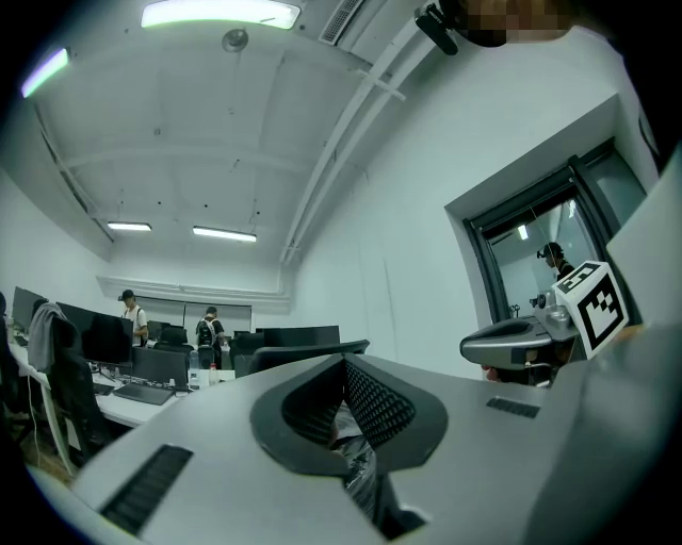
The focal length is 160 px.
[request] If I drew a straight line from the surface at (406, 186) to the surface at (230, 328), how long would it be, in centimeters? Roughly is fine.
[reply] 462 centimeters
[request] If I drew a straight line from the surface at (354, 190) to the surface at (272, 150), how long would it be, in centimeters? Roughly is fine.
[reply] 133 centimeters
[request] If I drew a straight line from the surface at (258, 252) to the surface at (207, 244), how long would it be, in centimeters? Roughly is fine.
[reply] 133 centimeters
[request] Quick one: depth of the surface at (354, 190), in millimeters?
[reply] 1824 millimeters
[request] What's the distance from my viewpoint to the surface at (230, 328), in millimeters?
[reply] 3526 millimeters
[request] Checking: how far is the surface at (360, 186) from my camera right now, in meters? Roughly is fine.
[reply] 1.68 meters
